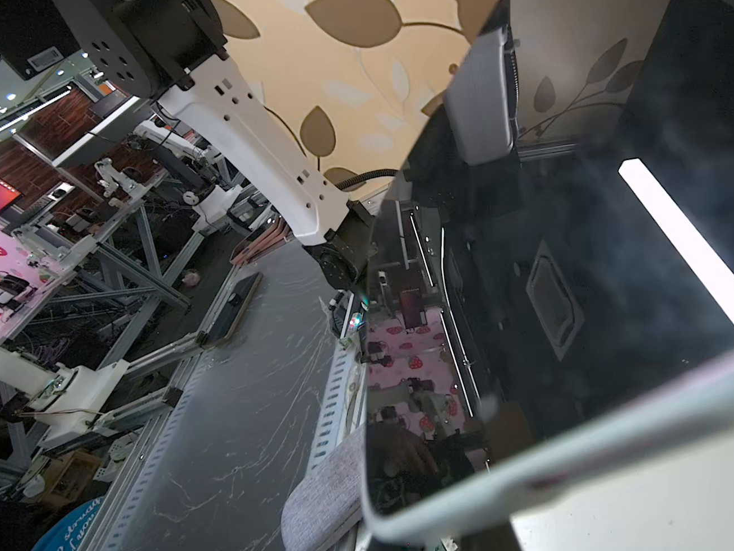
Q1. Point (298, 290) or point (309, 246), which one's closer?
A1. point (309, 246)

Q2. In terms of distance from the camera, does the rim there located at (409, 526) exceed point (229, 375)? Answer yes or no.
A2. No

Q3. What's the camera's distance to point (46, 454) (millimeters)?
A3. 993

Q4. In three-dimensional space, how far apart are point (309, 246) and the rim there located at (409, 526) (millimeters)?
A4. 435

